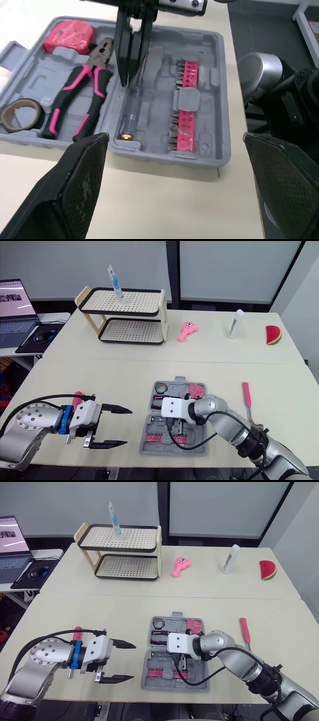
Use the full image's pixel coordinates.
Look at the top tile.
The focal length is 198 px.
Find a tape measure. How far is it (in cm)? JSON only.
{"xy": [70, 37], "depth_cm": 25.5}
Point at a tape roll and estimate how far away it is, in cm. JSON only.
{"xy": [19, 112], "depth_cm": 20.5}
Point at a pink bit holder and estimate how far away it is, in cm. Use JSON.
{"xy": [186, 130], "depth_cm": 19.2}
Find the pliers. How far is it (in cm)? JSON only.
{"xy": [96, 100], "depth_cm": 20.8}
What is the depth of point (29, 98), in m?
0.210
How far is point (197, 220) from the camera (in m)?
0.169
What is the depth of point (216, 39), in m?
0.266
